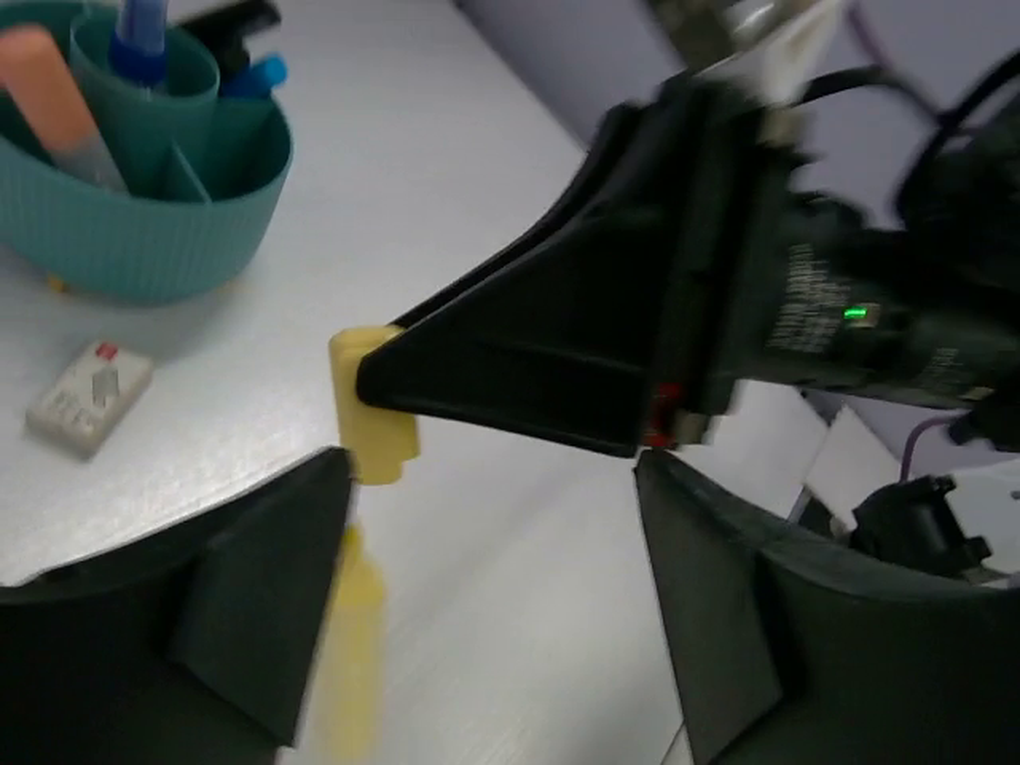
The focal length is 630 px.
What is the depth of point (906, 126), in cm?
59.8
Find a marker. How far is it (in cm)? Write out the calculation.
Location: (37, 78)
Edges: (30, 128), (83, 102)
Size in pixels = √((83 − 30)² + (128 − 102)²) = 59 px
True size ≈ 2.3 cm
Depth = focal length × true size ÷ size in pixels = 630 × 2.3 ÷ 59 = 24.6 cm
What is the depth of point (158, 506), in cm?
30.3
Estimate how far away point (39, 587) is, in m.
0.07
